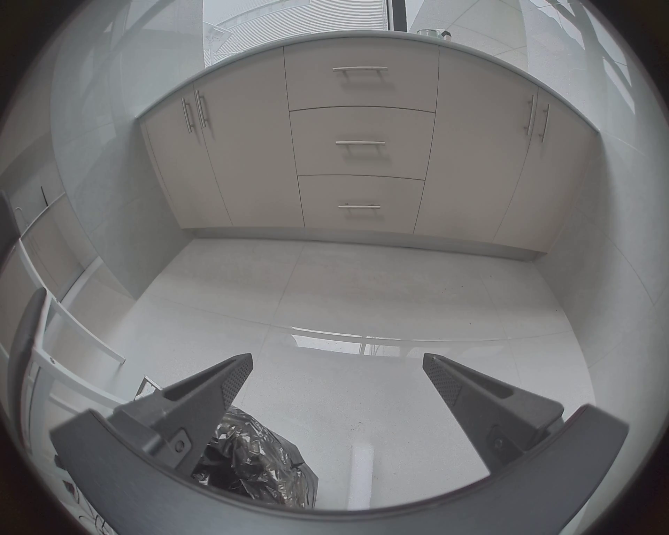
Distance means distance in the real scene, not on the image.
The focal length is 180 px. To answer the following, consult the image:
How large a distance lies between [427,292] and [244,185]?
32.49 inches

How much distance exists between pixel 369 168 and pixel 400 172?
10.4cm

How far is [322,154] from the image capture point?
0.54m

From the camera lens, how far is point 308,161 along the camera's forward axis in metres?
0.56

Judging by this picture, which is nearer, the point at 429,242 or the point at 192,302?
the point at 192,302

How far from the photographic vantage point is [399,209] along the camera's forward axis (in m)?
0.63

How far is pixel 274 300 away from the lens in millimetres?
617

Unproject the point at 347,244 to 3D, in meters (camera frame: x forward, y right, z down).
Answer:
(0.841, 0.063, -0.109)

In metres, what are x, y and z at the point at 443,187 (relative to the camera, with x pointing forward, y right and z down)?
(0.537, 0.376, -0.275)

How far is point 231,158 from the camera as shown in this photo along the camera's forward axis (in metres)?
0.57

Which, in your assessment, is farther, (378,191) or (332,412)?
(378,191)

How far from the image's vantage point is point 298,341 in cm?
50.4

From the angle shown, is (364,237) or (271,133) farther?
(364,237)

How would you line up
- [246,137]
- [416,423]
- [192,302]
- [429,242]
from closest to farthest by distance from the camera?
[416,423], [246,137], [192,302], [429,242]

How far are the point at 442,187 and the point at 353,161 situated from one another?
0.32 meters

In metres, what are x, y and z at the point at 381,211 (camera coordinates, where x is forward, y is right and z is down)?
(0.648, 0.177, -0.209)

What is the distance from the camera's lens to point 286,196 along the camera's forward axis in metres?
0.66

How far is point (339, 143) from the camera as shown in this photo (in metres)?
0.49

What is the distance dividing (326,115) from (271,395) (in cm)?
80.2

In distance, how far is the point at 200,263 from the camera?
0.79 metres

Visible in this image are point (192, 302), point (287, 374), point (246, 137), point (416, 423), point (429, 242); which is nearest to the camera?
point (416, 423)

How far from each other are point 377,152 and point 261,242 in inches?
26.67

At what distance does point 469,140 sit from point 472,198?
208mm
